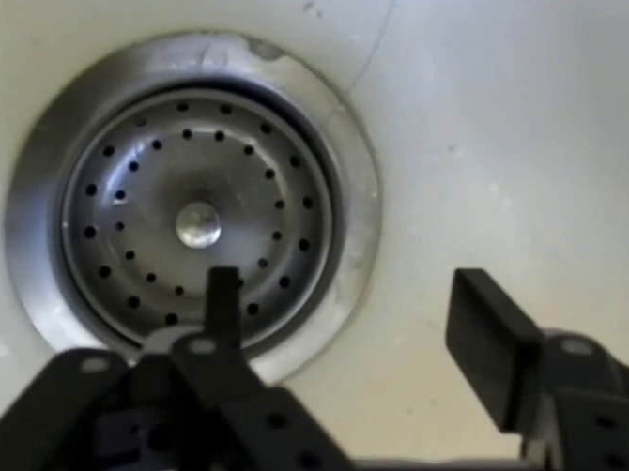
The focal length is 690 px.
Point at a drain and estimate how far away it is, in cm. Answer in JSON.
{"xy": [194, 164], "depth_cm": 19.8}
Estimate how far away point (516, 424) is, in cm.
13.3
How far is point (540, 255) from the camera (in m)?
0.225
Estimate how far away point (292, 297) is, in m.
0.213
